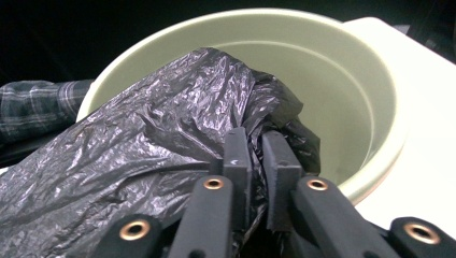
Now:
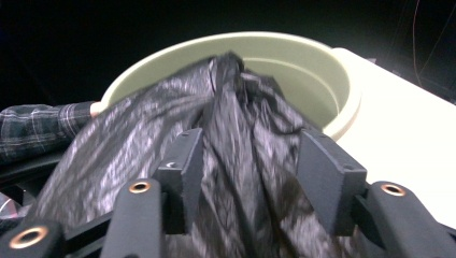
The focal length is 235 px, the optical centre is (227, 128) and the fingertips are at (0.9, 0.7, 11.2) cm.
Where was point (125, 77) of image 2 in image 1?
[121, 61]
